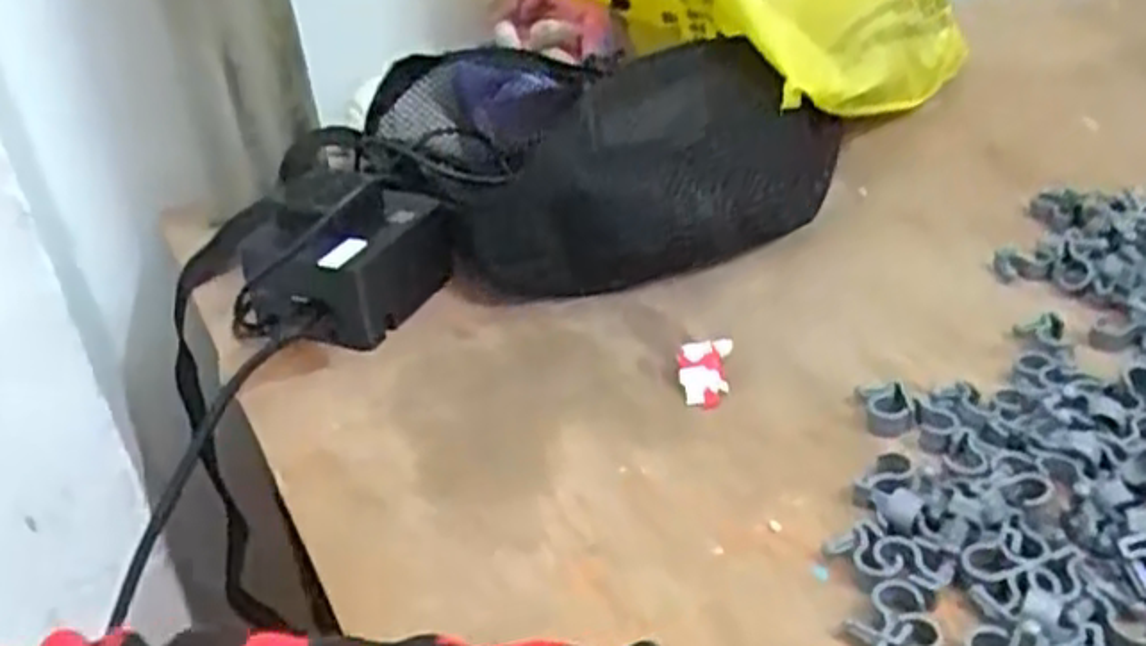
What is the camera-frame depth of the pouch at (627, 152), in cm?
57.2
